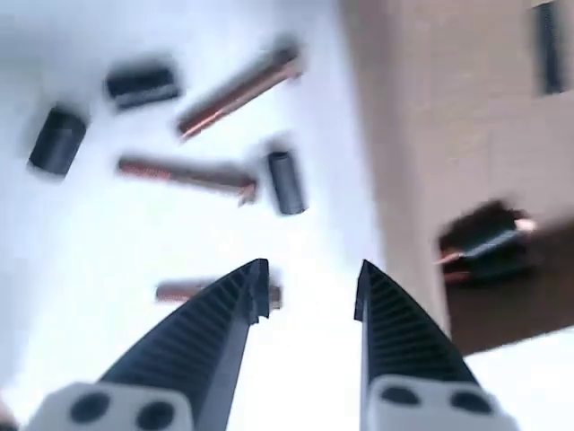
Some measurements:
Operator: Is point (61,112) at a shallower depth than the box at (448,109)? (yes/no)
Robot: Yes.
